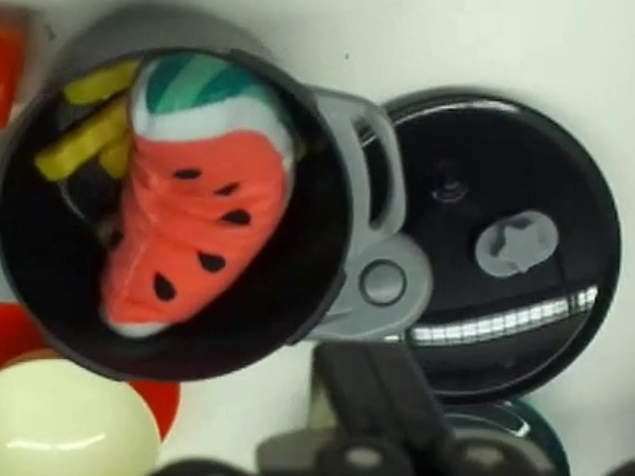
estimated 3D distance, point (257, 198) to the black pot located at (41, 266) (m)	0.079
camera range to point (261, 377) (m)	0.453
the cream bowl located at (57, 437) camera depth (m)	0.423
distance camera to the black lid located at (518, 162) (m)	0.414
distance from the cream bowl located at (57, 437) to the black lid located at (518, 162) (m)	0.212
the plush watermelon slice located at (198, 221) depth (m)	0.350
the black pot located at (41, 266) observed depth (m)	0.356
